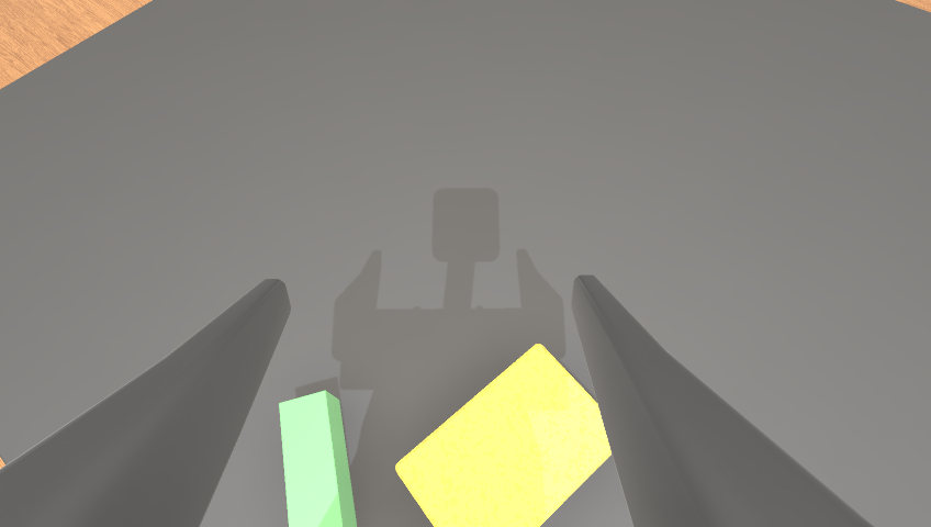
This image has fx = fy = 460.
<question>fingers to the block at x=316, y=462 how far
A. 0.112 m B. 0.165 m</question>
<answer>B</answer>
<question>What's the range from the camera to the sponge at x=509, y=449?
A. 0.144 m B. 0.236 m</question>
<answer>B</answer>
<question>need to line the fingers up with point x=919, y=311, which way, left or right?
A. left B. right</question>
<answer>B</answer>
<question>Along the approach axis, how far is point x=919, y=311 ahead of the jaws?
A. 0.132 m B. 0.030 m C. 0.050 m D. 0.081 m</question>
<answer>A</answer>
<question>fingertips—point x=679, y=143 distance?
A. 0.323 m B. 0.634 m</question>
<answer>A</answer>
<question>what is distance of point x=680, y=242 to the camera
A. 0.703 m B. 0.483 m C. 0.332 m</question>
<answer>C</answer>
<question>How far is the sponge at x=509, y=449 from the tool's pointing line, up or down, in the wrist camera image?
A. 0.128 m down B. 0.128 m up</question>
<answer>A</answer>
